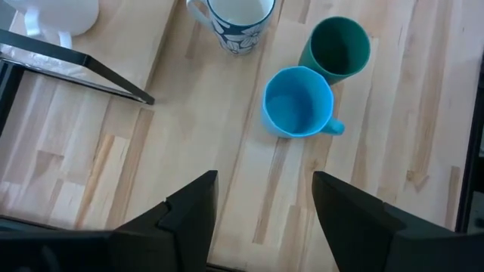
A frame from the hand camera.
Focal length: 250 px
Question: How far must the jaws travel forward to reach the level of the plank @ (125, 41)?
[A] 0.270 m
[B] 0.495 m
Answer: A

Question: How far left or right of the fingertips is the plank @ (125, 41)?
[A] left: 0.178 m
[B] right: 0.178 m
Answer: A

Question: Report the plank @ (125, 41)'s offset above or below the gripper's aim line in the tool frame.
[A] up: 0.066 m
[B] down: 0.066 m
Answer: A

